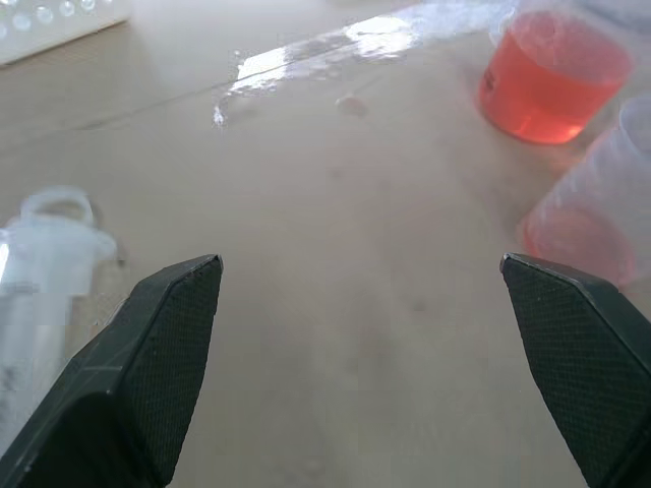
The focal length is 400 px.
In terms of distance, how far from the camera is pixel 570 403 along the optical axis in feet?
0.24

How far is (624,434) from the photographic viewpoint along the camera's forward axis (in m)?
0.06

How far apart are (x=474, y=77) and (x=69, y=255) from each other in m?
0.30

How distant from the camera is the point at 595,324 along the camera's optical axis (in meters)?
0.07

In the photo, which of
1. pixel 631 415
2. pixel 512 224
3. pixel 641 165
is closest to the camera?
pixel 631 415

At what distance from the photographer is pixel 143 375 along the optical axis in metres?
0.06

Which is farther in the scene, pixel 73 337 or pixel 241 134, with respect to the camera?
pixel 241 134

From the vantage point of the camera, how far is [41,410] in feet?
0.18

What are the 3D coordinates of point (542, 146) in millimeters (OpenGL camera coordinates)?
(155, 70, -281)

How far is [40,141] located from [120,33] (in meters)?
0.11

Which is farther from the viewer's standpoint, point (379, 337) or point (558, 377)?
point (379, 337)

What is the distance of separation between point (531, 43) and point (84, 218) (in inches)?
11.13

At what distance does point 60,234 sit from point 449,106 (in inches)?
10.11

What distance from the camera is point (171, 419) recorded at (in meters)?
0.07

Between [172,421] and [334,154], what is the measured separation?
19.9 centimetres

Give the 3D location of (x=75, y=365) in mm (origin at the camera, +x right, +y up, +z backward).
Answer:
(-37, -18, -60)

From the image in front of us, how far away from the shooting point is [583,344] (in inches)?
2.74

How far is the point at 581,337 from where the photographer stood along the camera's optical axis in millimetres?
70

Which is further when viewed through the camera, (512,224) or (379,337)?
(512,224)

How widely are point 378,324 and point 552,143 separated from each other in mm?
205

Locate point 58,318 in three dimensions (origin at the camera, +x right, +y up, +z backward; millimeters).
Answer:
(-115, -32, -174)

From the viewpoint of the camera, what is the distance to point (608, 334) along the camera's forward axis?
0.209 feet

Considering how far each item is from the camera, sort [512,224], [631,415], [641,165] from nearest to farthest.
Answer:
1. [631,415]
2. [641,165]
3. [512,224]
